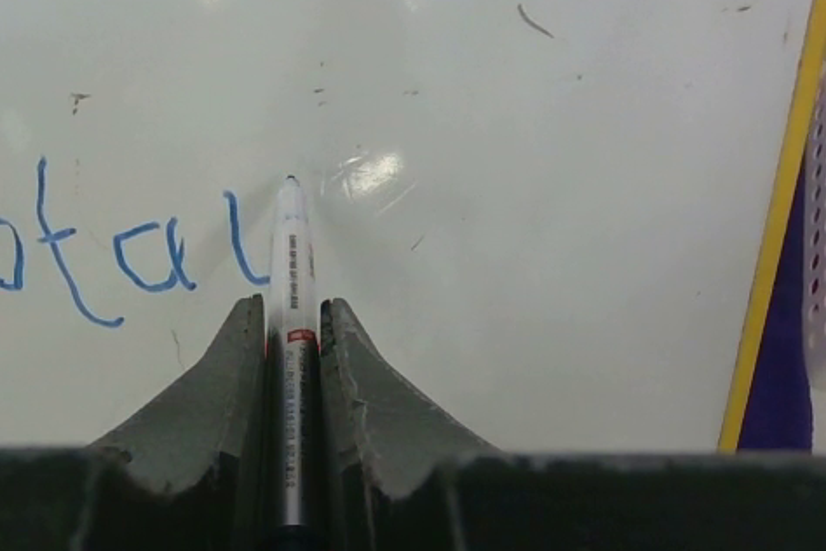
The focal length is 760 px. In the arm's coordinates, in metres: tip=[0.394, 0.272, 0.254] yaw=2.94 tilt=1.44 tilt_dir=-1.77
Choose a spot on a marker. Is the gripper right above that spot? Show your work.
Marker: at (293, 520)
Going straight down, the gripper lands at: (294, 312)
Error right in the picture: about 0.002 m
Error up in the picture: about -0.046 m
Picture right, in the arm's axes = (cos(yaw), sin(yaw)) = (cos(2.94), sin(2.94)) = (-0.980, 0.200)
Picture up, in the arm's axes = (-sin(yaw), cos(yaw)) = (-0.200, -0.980)
Move = error right * picture right + error up * picture up = 0.002 * (-0.980, 0.200) + (-0.046) * (-0.200, -0.980) = (0.007, 0.045) m
Goal = tip + move = (0.394, 0.272) + (0.007, 0.045) = (0.401, 0.317) m
Distance to move = sqrt(0.007^2 + 0.045^2) = 0.046 m
Lined up (within 0.02 m)? 0.046 >= 0.02, so no
